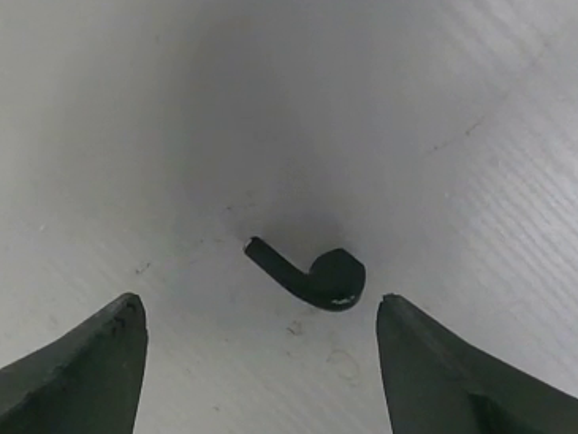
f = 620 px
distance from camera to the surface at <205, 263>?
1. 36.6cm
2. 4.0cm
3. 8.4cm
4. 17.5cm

4.

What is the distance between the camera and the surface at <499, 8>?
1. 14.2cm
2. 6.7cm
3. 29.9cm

1.

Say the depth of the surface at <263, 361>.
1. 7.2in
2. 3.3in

1.

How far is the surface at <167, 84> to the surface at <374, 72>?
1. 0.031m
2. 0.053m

2.

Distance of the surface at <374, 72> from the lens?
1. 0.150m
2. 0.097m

1.

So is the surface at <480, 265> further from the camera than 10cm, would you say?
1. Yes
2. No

1.

